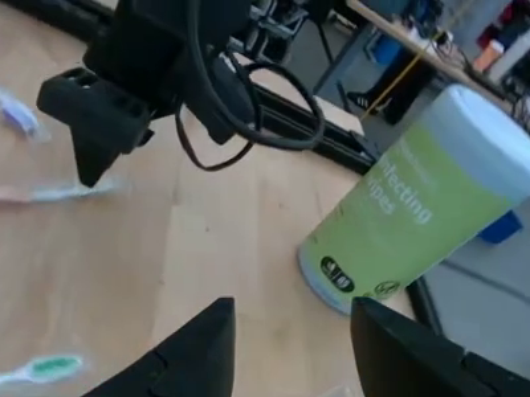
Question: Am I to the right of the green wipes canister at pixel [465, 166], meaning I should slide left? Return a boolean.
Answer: False

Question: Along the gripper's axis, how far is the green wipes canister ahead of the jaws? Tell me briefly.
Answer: Around 21.5 centimeters forward.

